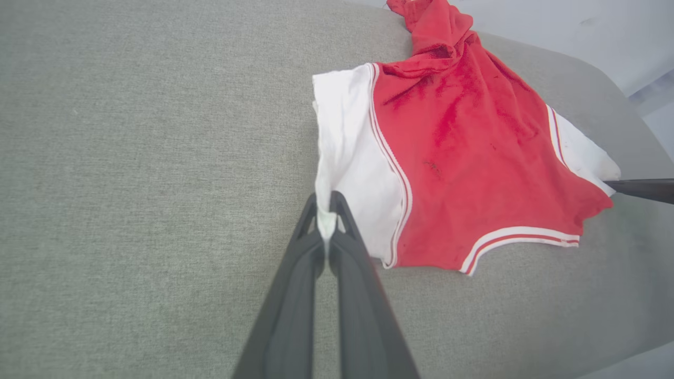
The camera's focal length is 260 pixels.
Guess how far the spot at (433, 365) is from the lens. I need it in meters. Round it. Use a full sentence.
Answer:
The spot at (433, 365) lies at roughly 0.20 meters from the camera.
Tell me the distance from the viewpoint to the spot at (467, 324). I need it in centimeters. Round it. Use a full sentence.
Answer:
From the viewpoint of this photo, the spot at (467, 324) is 22 centimeters away.
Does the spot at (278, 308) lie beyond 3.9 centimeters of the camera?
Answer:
Yes.
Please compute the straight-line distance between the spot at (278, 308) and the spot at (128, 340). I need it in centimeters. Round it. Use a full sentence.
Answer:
The actual distance between the spot at (278, 308) and the spot at (128, 340) is close to 17 centimeters.
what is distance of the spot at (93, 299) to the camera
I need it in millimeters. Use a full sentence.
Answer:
Seen from the camera, the spot at (93, 299) lies at a depth of 162 millimeters.
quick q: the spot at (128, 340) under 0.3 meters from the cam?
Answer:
Yes.
